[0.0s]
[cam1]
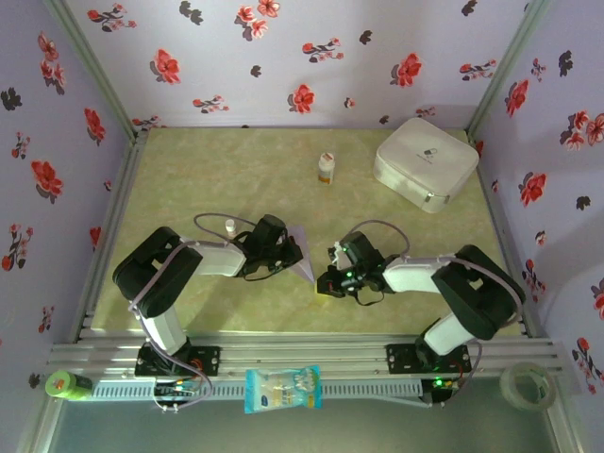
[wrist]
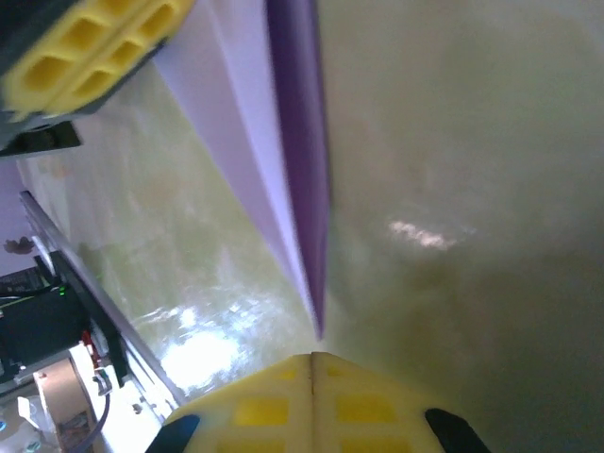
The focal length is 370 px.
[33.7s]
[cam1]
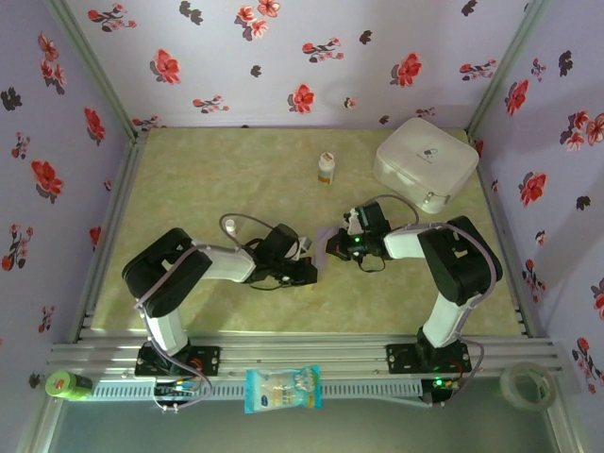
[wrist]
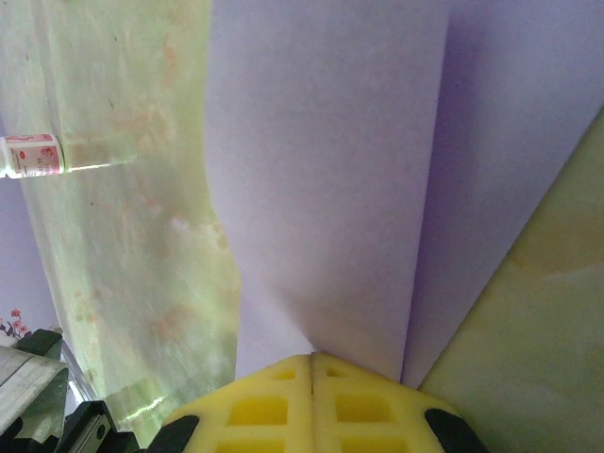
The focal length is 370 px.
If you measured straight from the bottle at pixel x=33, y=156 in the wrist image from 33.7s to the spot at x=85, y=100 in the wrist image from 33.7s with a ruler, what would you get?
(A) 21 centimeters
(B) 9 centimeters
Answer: B
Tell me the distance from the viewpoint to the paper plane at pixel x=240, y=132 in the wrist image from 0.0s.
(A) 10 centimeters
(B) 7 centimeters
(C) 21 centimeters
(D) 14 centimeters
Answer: A
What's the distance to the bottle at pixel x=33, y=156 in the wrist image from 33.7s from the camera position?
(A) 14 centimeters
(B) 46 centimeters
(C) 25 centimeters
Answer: C
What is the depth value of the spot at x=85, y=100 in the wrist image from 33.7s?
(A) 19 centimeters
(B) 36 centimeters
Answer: A
